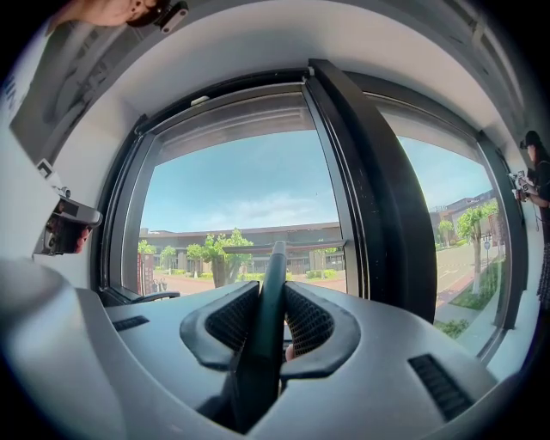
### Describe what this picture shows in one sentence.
A fisheye view past a gripper holding a dark, elongated object looks out through large dark-framed windows at trees, a long low building and a blue sky, with a person partly visible at the right edge.

### depth from camera for the spot at (262, 296)
In centimeters, please. Roughly is fine. Spell it out.
Ten centimetres

### Tell me which of the spot at (331, 164) and the sky seen at (248, 185) sits nearer to the lens.
The spot at (331, 164)

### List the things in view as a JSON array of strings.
["gripper jaws", "dark elongated object", "windows", "dark window frames", "trees", "building", "sky", "road", "person", "hand"]

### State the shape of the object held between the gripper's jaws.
Long and narrow, like a rod

### Looking at this photo, what's the depth of the spot at (355, 271) in centimeters? Roughly is fine. Spell it out.
Nineteen centimetres

### In this picture, how far from the camera is the spot at (357, 252) in centimeters? Roughly is fine. Spell it out.
Nineteen centimetres

